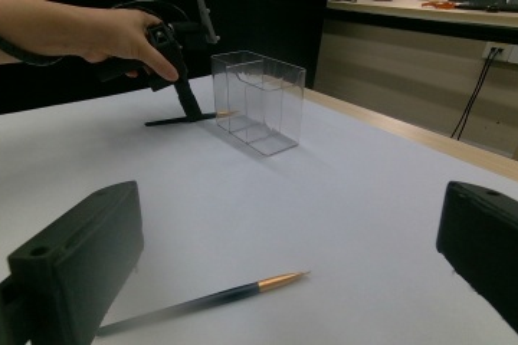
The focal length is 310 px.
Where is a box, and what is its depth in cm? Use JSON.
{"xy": [261, 101], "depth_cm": 35.9}
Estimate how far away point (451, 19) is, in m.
1.178
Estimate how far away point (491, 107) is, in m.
1.259
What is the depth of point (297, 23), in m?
1.226
